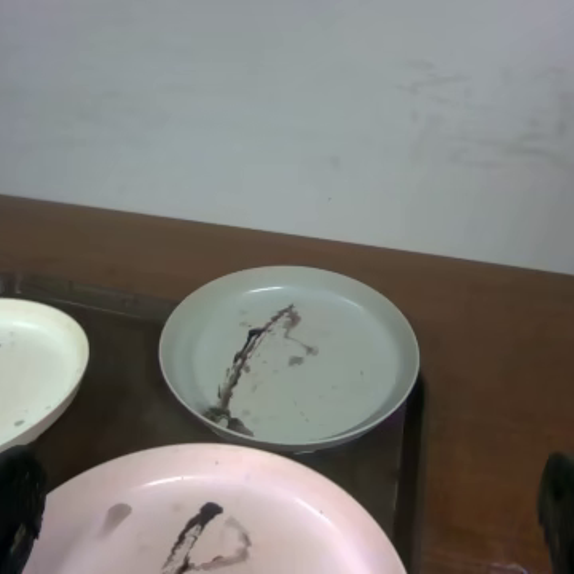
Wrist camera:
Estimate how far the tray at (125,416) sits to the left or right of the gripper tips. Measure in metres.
0.110 to the left
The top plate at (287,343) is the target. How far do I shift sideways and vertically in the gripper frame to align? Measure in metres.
0.003 to the left; 0.140 down
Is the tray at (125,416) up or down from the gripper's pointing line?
down
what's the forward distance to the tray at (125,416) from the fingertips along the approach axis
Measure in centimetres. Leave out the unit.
20.2
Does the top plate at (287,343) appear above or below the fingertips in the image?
above
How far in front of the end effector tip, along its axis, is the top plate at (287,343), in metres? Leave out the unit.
0.280
